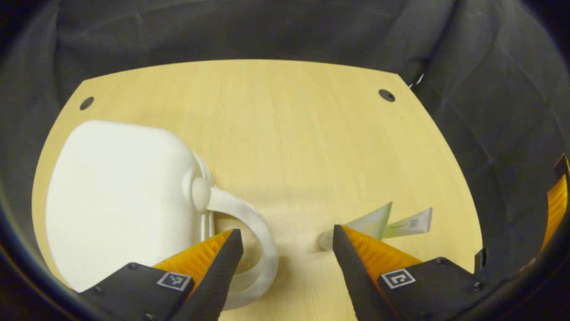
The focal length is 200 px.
For this photo, is the surface at [442, 204] or the surface at [218, 184] closer to the camera? surface at [218, 184]
If I'm looking through this camera, how far away is the surface at [352, 152] (inches)? No need to be exact. Leave out the unit. 14
Estimate the distance that separates the surface at [431, 190] and the surface at [391, 199]. In inches, please. No need to be exact. Leave out the unit. 5
Give the depth of the surface at [431, 190] relative to the camera. In inches, please. No need to be exact. Leave out the unit. 14
